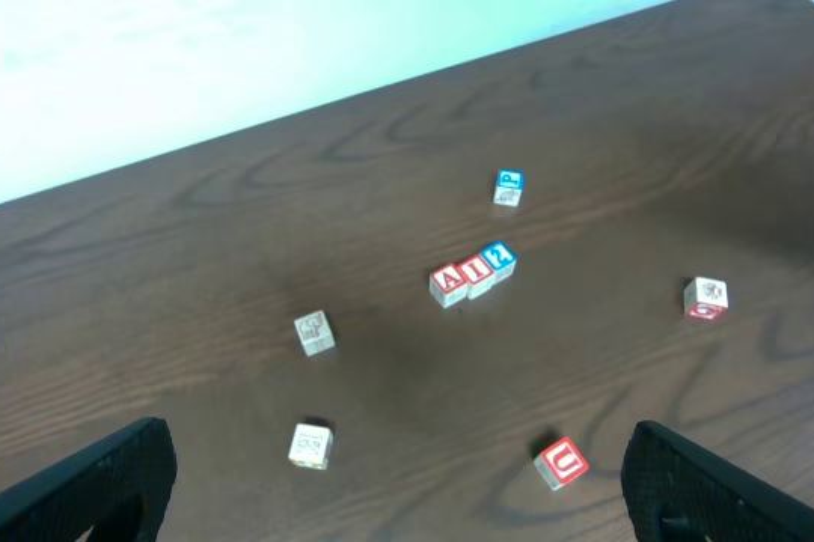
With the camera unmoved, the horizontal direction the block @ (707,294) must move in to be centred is left.
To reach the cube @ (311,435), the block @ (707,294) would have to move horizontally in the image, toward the left.
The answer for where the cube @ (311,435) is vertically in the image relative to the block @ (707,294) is down.
